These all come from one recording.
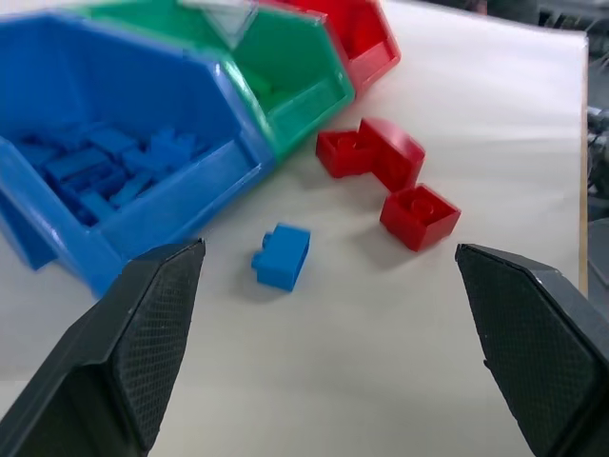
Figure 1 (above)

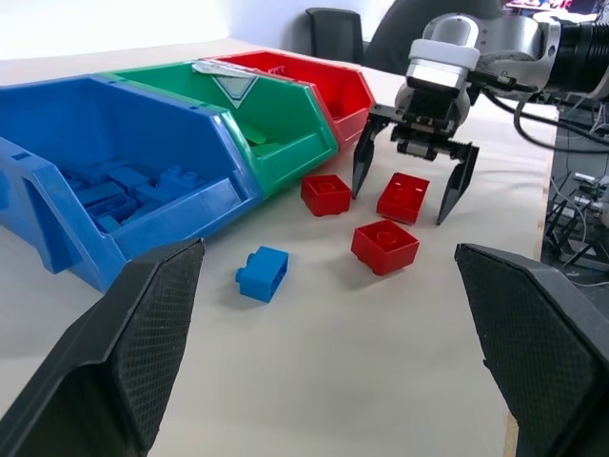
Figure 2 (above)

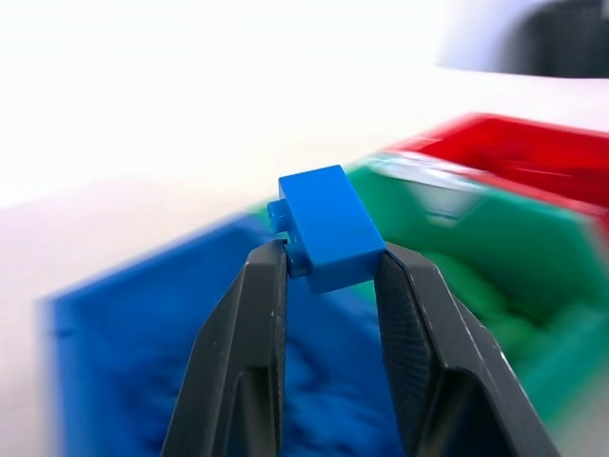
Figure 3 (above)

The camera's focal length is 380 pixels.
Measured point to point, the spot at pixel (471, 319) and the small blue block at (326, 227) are 41mm apart.
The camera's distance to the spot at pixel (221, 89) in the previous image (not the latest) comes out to 389mm.
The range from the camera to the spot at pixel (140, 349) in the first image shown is 64mm.
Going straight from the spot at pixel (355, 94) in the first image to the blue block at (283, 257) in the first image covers 177mm.
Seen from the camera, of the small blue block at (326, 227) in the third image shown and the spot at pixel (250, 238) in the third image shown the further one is the spot at pixel (250, 238) in the third image shown.
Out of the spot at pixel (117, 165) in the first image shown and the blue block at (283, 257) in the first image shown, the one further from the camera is the spot at pixel (117, 165) in the first image shown.
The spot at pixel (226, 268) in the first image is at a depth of 198mm.
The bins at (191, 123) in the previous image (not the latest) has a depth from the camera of 259mm.
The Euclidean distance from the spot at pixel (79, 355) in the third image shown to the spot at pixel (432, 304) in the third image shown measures 166mm.
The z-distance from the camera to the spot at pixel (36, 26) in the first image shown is 227mm.
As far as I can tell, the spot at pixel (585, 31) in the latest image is 955mm from the camera.
